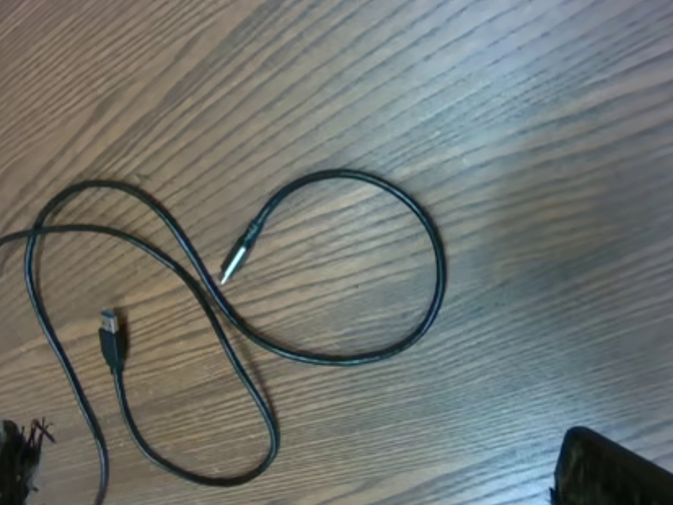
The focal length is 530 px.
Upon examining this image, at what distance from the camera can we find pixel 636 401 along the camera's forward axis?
0.27 metres

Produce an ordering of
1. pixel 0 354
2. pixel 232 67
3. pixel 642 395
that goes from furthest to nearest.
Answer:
pixel 0 354, pixel 232 67, pixel 642 395

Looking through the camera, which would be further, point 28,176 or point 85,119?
point 28,176

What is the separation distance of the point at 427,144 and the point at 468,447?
168 millimetres

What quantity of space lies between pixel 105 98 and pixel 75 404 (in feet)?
0.74

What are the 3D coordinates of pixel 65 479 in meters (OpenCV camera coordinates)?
(-0.216, 0.182, 0.404)

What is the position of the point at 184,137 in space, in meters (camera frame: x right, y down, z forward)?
(-0.092, -0.069, 0.314)

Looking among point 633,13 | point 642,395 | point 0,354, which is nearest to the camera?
point 633,13

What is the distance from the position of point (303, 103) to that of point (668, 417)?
0.24 metres

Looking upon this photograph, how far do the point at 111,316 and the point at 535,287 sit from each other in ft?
0.88

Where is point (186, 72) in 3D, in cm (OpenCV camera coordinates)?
(-8.8, -10.6, 30.6)

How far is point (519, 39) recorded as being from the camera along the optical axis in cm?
25.3

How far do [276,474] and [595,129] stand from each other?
0.27m

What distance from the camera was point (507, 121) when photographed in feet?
0.86

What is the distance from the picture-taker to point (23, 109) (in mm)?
346

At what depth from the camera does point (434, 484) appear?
310 millimetres

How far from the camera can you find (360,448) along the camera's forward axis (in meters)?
0.32

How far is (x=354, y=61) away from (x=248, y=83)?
2.44 inches

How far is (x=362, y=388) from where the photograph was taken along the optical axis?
311 millimetres

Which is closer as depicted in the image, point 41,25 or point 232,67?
point 232,67

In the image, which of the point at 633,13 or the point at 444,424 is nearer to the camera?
the point at 633,13

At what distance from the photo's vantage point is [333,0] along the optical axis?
27.4cm

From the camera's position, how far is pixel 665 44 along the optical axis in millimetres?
237
